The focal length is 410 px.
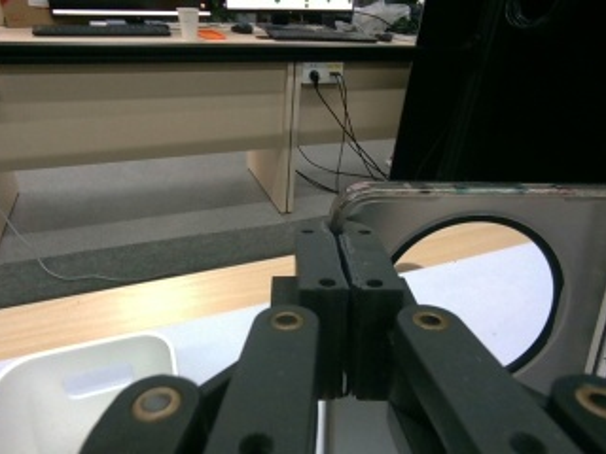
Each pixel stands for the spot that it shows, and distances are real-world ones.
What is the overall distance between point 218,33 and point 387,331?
1.639 m

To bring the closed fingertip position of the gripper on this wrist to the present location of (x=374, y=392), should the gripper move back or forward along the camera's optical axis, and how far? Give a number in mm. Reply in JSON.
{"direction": "back", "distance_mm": 32}

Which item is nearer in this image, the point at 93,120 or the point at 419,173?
the point at 93,120

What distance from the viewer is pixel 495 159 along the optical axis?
53.96 inches

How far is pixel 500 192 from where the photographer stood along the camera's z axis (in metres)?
0.123

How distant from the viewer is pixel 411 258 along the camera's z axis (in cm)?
55.2

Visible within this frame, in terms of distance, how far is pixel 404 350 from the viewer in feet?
0.218

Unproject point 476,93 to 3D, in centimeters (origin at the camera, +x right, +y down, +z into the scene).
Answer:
(55.7, -42.9, 131.9)

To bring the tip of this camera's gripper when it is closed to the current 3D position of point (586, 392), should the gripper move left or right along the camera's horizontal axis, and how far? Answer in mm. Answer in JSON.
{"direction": "right", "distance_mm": 29}

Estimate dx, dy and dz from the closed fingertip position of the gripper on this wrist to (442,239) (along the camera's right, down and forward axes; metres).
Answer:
(0.194, 0.011, 0.486)

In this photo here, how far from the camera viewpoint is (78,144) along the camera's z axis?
4.718 feet

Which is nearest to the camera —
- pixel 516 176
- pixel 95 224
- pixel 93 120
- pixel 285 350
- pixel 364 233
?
pixel 285 350

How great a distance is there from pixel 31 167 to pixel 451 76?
4.843 feet

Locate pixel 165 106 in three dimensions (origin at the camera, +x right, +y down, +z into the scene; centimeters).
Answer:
(-50.0, -43.8, 148.2)

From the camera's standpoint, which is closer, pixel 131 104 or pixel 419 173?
pixel 131 104

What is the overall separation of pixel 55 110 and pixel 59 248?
0.539m

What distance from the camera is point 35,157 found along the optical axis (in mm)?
1405

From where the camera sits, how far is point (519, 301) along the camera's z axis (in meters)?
0.458

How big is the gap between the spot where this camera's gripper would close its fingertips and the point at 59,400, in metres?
0.218

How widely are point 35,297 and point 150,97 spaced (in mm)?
787

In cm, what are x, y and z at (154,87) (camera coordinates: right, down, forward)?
(-52.4, -49.1, 143.3)

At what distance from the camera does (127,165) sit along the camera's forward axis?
2272mm

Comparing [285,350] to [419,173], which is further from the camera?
[419,173]

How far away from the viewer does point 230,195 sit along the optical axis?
2.047 metres

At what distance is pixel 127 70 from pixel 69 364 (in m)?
1.366

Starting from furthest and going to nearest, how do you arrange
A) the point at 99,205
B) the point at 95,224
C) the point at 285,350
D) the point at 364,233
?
the point at 99,205 → the point at 95,224 → the point at 364,233 → the point at 285,350

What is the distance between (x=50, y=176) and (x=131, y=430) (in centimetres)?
242.9
